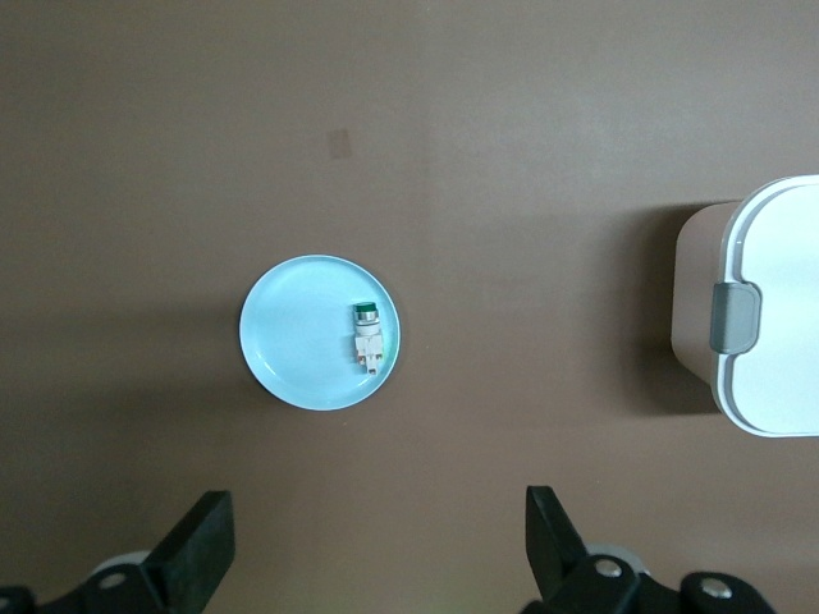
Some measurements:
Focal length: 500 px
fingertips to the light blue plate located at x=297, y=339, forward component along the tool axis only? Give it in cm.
That'd be 42.0 cm.
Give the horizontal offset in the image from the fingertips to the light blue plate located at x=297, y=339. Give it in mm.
Approximately 127 mm to the left.
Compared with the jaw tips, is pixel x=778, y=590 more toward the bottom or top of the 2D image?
Pixel x=778, y=590 is closer to the bottom edge than the jaw tips.
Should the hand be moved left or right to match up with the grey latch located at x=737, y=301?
Pretty sure it's right.
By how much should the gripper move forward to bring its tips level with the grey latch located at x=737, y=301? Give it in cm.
Estimated 27.3 cm.
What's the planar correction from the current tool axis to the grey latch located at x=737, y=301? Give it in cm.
Go 29.4 cm to the right and 4.9 cm up.
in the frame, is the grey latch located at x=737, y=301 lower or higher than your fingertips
In the frame, the grey latch located at x=737, y=301 appears higher than the fingertips.
